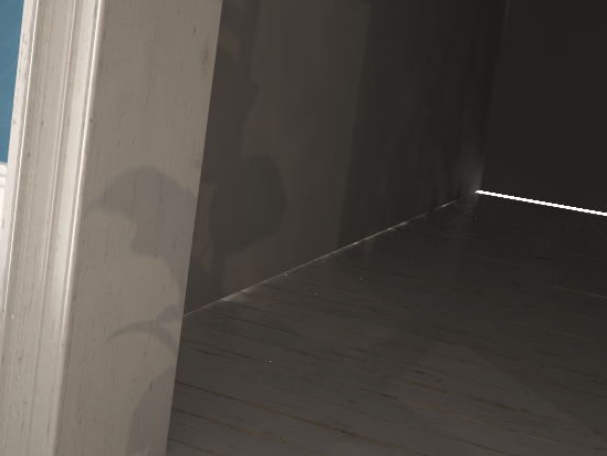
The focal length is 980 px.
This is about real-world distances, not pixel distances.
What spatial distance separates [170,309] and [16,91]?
0.58 meters

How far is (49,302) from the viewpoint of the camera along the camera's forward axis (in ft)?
5.19

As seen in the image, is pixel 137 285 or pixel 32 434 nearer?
pixel 32 434

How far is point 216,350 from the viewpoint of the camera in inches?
108

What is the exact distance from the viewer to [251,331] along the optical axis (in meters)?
2.96

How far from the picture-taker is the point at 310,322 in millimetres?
3160

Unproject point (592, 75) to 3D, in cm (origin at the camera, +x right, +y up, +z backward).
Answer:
(201, 107, -701)

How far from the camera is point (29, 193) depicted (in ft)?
5.11

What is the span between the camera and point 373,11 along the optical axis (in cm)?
420

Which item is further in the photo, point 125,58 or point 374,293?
point 374,293

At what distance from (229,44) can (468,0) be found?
10.7 feet

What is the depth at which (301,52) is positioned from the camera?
3.51 m

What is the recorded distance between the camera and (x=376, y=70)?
4.41 m

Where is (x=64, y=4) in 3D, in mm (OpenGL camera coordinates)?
(-377, 352, -1501)

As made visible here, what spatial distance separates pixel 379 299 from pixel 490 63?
12.2 ft

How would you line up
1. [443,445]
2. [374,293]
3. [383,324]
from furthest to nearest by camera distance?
[374,293] → [383,324] → [443,445]

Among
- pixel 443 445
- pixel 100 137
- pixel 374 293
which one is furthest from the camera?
pixel 374 293

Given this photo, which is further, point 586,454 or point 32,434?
point 586,454

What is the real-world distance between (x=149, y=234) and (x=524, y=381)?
1.50 m

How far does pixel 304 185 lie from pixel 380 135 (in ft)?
3.19

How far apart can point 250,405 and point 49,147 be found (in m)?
1.03

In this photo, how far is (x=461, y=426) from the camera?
2455 millimetres

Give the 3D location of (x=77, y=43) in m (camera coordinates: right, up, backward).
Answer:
(-0.36, 0.29, -1.51)
